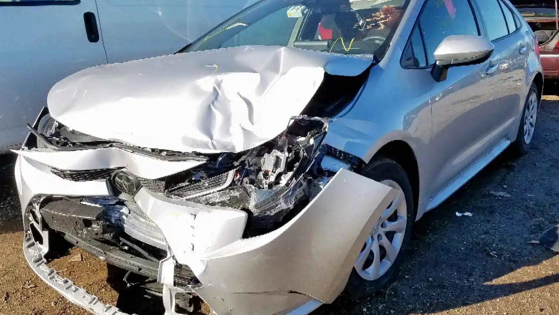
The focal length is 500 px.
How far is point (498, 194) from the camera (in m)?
3.979
